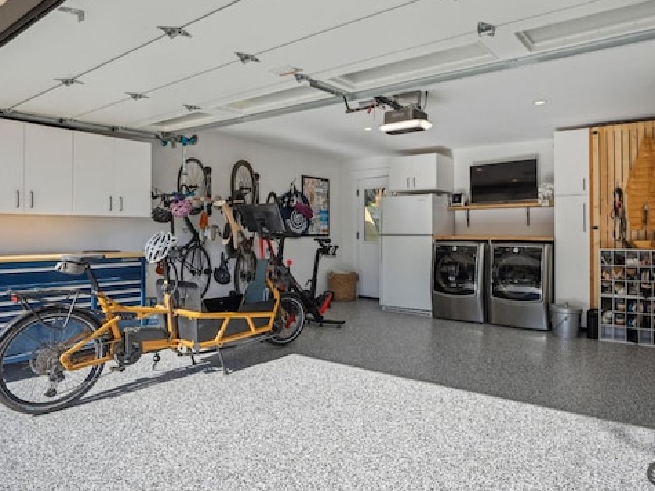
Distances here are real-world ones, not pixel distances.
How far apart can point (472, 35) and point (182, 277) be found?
4.23 m

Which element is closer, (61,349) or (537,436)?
(537,436)

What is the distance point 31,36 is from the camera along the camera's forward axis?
2.54m

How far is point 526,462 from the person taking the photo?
7.39ft

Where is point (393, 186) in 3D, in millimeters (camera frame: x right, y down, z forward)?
(997, -876, 6630)

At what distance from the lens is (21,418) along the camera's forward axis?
119 inches

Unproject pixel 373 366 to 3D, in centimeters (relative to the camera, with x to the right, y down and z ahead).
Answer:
(40, 105, 394)

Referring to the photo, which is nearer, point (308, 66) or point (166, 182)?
point (308, 66)

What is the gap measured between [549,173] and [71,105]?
5536mm

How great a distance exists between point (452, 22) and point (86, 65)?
2.35 meters

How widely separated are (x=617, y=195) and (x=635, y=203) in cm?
26

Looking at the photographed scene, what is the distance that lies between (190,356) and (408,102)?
3.08 meters

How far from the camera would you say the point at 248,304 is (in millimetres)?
4316

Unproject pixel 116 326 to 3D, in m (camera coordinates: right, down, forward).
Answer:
(-1.56, 0.60, 3.48)

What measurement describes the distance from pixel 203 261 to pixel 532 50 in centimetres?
432

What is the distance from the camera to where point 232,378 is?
3.68 meters

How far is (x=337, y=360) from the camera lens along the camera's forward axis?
4.14 m

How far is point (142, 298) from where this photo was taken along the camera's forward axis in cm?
463

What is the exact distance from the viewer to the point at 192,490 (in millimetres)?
2130

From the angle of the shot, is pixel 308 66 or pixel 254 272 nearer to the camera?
pixel 308 66

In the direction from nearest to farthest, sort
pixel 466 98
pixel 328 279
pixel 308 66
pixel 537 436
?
pixel 537 436
pixel 308 66
pixel 466 98
pixel 328 279

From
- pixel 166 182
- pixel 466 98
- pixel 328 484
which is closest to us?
pixel 328 484

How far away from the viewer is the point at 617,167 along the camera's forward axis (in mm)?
4880
